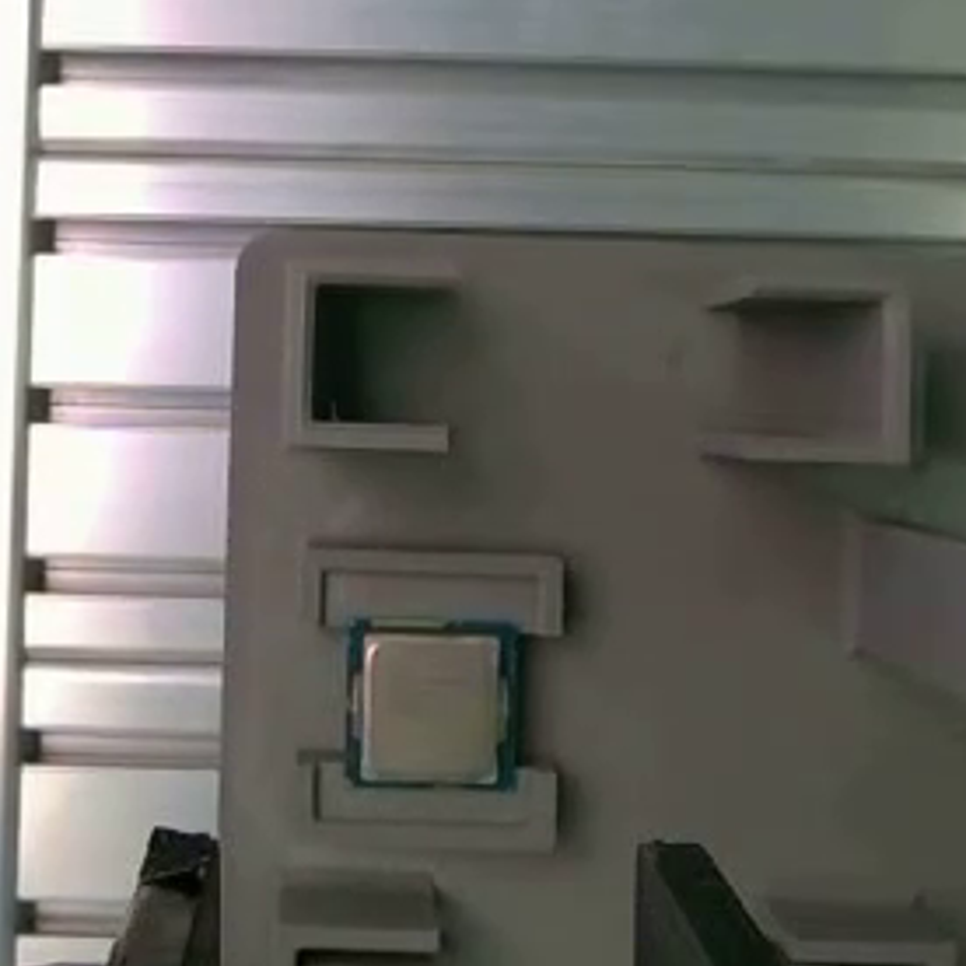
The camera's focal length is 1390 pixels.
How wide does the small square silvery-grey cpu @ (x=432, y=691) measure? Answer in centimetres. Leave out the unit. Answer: 4
